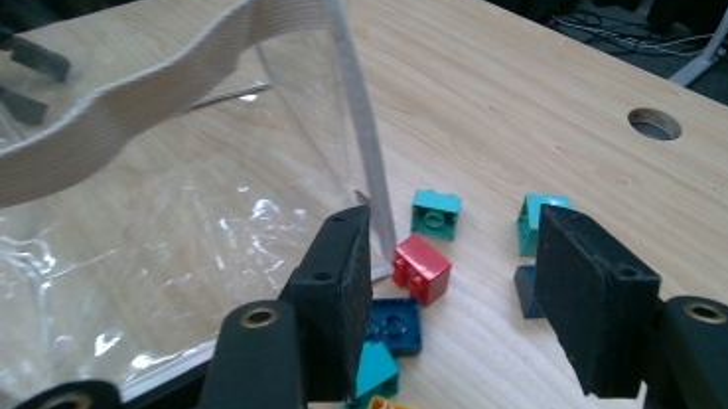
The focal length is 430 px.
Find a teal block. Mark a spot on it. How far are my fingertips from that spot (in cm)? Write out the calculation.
Where the fingertips would meet: at (451, 232), depth ≈ 11.2 cm
Teal block: at (436, 206), depth ≈ 28.3 cm
Ahead = object depth - fingertip depth = 28.3 - 11.2 = 17.1 cm
Right of the fingertips ≈ 0.4 cm
Down from the fingertips ≈ -0.7 cm
Total distance = √(ahead² + right² + down²) = √(17.1² + 0.4² + (-0.7)²) = 17.1 cm
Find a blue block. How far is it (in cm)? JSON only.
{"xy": [393, 330], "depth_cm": 24.7}
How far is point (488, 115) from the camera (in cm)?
40.2
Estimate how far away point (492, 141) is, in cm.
37.8
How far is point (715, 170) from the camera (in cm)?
36.7
